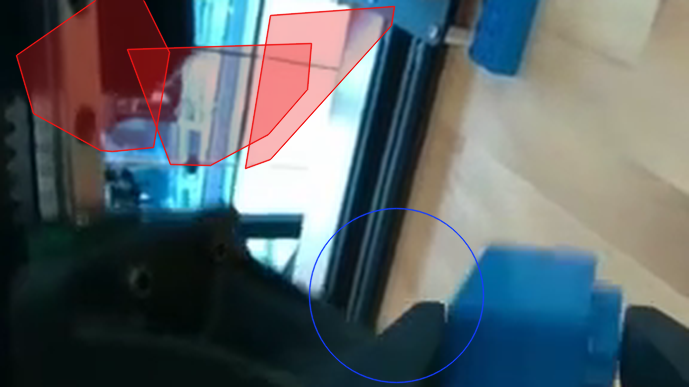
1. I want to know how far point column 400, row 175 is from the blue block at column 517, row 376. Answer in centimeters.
54.5 cm
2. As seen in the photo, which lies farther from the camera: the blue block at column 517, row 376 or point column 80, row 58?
point column 80, row 58
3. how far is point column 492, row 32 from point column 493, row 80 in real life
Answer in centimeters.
4.2 cm
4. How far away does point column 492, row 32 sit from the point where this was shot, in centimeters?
50.5 cm
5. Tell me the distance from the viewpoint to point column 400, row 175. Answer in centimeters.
64.2 cm
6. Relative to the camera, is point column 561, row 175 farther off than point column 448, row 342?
yes
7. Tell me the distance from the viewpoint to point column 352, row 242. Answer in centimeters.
71.6 cm
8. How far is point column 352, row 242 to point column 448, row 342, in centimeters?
62.1 cm
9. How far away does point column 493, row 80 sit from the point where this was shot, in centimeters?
53.7 cm
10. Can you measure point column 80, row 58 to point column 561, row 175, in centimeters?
37.7 cm
